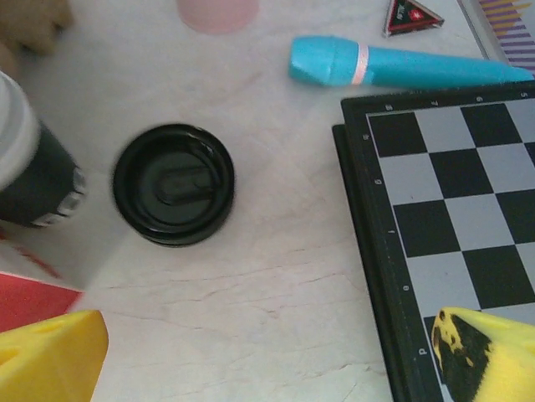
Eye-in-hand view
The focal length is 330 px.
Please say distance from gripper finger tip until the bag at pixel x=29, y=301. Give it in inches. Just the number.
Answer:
7.6
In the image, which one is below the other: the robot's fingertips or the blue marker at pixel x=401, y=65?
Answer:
the robot's fingertips
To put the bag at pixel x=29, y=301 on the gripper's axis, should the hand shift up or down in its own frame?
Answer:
down
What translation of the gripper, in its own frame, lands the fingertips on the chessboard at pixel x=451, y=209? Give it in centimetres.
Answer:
right: 13.7, then down: 3.9, then forward: 14.7
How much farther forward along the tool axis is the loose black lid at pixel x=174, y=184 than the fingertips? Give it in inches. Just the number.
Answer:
6.6
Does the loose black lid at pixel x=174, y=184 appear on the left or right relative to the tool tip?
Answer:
left
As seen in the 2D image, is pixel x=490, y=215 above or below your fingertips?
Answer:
above
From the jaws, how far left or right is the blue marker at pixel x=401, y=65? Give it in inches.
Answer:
right: 4.9
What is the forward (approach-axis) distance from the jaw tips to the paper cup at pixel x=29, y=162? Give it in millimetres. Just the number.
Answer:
126
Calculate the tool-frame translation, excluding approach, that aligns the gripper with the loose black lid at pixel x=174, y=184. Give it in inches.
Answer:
left: 2.8, then down: 1.1
